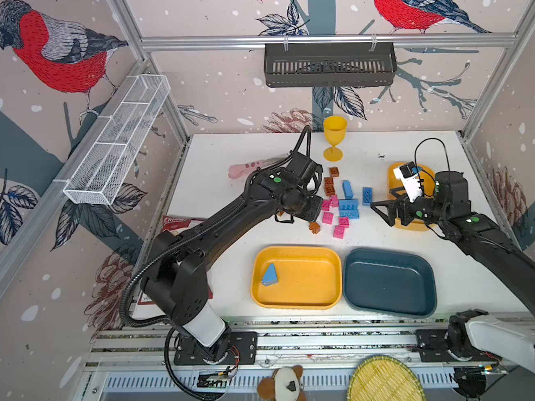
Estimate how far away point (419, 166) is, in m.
0.71
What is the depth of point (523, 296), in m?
0.48
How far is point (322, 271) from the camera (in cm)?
87.3
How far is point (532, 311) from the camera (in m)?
0.47
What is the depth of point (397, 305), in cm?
80.5
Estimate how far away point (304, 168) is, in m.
0.66
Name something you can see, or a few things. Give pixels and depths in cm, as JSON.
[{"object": "blue lego brick slanted", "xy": [270, 277], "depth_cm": 84.4}, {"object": "pink lego brick", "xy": [338, 232], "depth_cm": 94.3}, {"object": "blue lego brick upright", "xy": [348, 188], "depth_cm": 105.6}, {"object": "pink lego brick", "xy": [327, 217], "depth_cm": 97.6}, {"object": "dark teal tray", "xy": [381, 282], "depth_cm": 84.6}]
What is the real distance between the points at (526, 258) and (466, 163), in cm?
72.2
